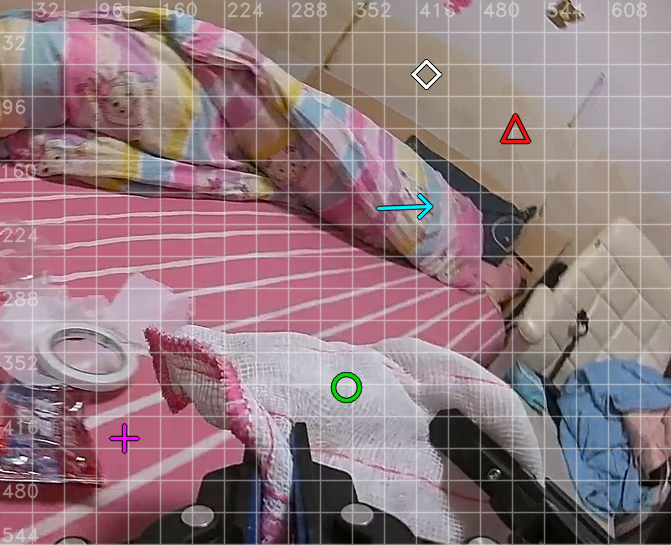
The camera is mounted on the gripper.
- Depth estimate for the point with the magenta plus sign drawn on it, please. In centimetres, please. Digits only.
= 30.4
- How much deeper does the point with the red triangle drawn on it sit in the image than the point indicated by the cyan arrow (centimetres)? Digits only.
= 53.9
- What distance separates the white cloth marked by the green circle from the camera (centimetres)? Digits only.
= 15.0
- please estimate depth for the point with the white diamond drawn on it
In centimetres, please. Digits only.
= 185.2
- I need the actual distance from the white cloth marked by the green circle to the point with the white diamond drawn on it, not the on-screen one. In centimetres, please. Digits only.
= 205.2
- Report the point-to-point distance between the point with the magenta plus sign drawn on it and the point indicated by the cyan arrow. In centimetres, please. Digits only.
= 100.3
